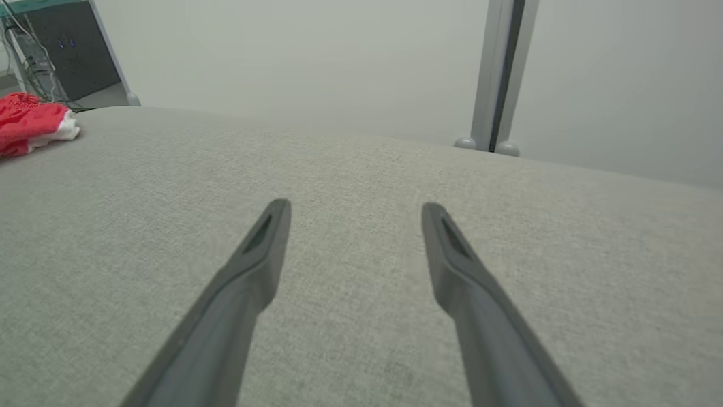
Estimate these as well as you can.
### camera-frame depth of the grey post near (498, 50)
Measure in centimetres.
Somewhere near 49.3 centimetres.

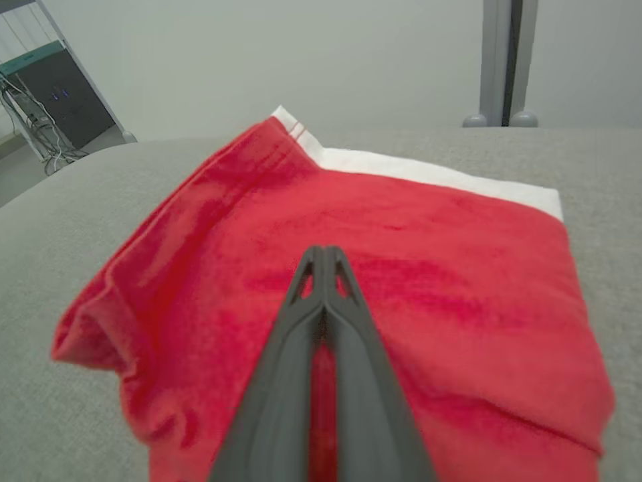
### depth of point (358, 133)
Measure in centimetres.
Somewhere near 31.6 centimetres.

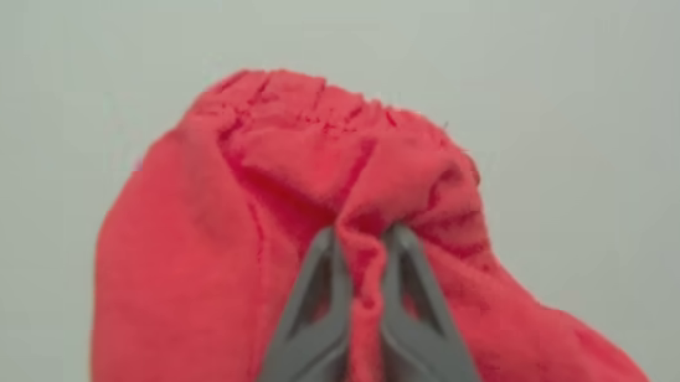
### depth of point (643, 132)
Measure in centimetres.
Somewhere near 43.3 centimetres.

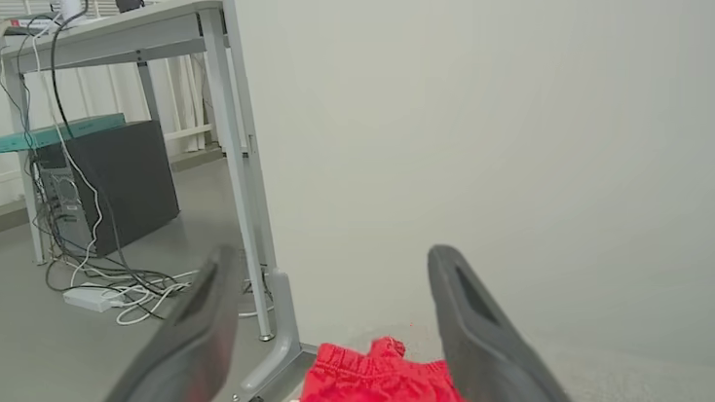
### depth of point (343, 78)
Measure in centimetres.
Somewhere near 73.6 centimetres.

